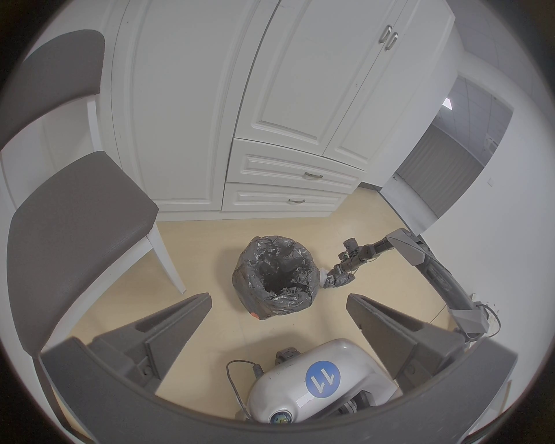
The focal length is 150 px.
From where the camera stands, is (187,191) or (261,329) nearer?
(261,329)

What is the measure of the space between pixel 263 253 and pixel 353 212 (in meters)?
1.201

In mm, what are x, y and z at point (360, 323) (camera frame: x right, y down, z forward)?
(47, 57, 68)

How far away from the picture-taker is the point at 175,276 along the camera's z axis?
1.241ft

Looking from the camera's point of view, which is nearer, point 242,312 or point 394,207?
point 242,312

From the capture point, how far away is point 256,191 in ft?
2.254

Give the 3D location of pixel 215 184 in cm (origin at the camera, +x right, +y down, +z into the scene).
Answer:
(-25.5, -15.5, 58.1)

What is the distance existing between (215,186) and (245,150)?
0.199m

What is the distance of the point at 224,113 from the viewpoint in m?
0.383

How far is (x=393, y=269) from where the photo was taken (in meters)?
1.016

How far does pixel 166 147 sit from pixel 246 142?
272mm

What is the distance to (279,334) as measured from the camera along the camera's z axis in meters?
0.507

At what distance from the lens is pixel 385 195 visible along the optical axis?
2216mm

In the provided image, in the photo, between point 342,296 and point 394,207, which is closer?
point 342,296

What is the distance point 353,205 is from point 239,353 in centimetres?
155.1

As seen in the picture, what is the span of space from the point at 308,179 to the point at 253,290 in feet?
1.856

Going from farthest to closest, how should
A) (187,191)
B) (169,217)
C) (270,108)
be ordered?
1. (169,217)
2. (187,191)
3. (270,108)

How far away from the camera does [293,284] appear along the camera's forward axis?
448 mm

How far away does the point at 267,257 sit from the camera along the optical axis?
0.522m

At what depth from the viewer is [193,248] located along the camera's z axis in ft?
2.031

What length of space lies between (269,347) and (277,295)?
0.289m

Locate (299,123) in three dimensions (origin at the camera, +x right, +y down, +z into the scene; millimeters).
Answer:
(82, -363, 484)

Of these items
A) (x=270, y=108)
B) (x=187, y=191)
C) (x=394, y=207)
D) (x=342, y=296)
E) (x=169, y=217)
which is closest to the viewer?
(x=270, y=108)
